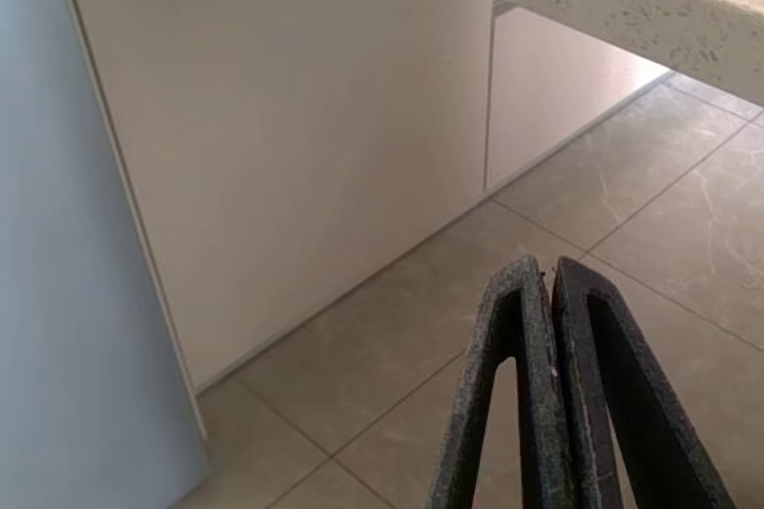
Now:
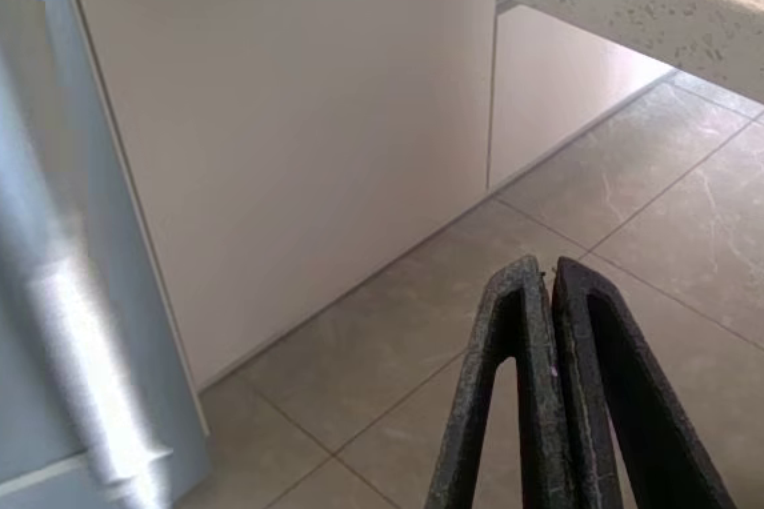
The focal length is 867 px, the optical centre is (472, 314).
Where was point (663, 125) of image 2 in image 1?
[660, 127]
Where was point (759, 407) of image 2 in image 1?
[756, 407]
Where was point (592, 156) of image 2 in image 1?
[589, 158]
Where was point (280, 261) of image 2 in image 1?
[278, 263]
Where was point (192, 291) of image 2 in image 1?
[190, 293]
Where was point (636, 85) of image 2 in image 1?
[634, 87]
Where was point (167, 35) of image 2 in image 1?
[164, 37]
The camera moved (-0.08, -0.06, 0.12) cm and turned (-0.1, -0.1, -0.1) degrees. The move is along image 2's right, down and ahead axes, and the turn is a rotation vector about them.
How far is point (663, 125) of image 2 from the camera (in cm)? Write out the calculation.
Same point in image 1: (660, 127)
Lens distortion: small
Corrected for the turn = (660, 127) rotated by (0.1, 0.1, 0.1) degrees = (662, 126)
Disparity in x = 662 - 663 = -1 px, too small to triangulate
Depth ≈ 180.0 cm
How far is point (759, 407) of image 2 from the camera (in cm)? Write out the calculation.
Same point in image 1: (756, 407)
Lens distortion: small
Corrected for the turn = (756, 407) rotated by (0.1, 0.1, 0.1) degrees = (757, 406)
Disparity in x = 757 - 759 = -2 px, too small to triangulate
Depth ≈ 129.6 cm
